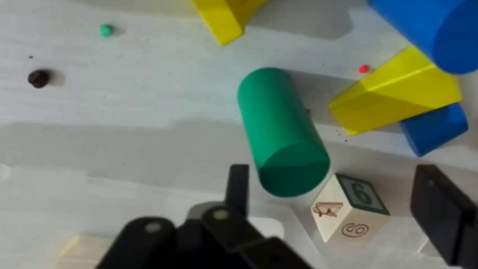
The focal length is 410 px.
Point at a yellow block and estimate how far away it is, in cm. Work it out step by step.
Position in the image: (395, 90)
Edges: (383, 64), (401, 120)
Span in pixels = √((401 − 383)² + (120 − 64)²) = 59 px
Real span ≈ 3.1 cm
Distance from the camera = focal length × real span ÷ span in pixels = 410 × 3.1 ÷ 59 = 21.5 cm
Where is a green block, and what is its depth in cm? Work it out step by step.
Position in the image: (285, 132)
Edges: (250, 146), (310, 118)
Span in pixels = √((310 − 250)² + (146 − 118)²) = 66 px
Real span ≈ 2.7 cm
Distance from the camera = focal length × real span ÷ span in pixels = 410 × 2.7 ÷ 66 = 16.8 cm
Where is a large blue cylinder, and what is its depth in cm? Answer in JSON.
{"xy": [439, 9], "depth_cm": 13.6}
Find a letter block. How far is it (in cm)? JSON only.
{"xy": [350, 211], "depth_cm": 22.6}
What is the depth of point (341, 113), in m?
0.217
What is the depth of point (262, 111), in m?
0.171
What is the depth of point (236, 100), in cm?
20.4
